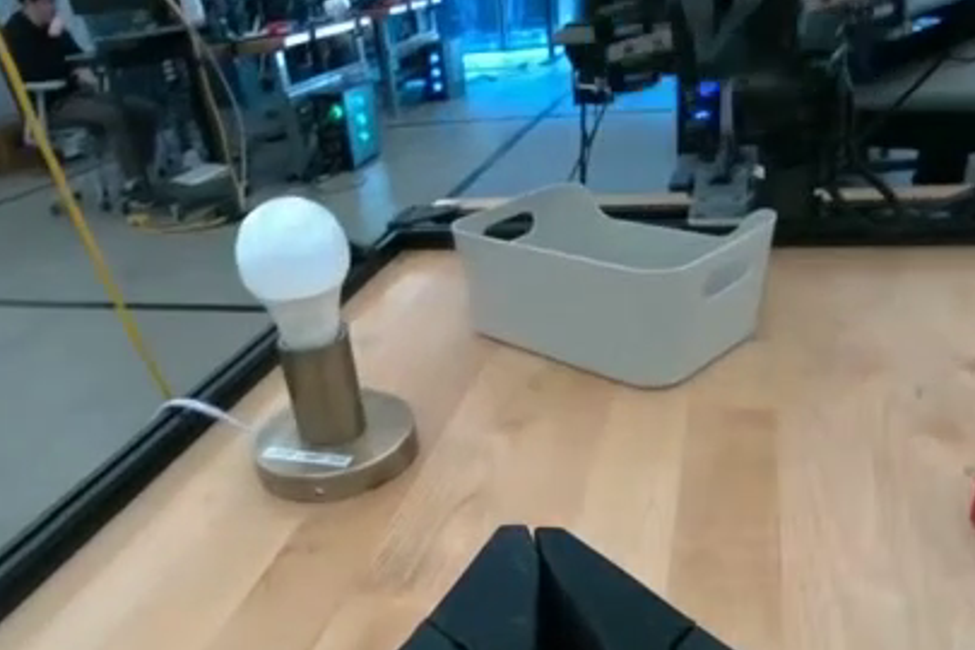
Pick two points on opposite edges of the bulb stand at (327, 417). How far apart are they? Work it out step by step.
Physical span ~ 8.3 cm
Edges: (306, 349), (351, 494)
Span in the image = sqrt((351 - 306)**2 + (494 - 349)**2) = 152 px
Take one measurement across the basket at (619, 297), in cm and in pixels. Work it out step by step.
Physical span ~ 20.4 cm
Edges: (465, 266), (758, 305)
Span in the image = sqrt((758 - 465)**2 + (305 - 266)**2) = 296 px
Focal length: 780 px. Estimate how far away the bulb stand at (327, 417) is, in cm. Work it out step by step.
Depth = focal length * physical span / span in the image = 780 * 8.3 / 152 = 42.6 cm
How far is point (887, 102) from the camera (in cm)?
83.6
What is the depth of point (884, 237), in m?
0.665
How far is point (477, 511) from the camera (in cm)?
41.3
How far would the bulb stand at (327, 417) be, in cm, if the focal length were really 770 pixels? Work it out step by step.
Depth = focal length * physical span / span in the image = 770 * 8.3 / 152 = 42.0 cm
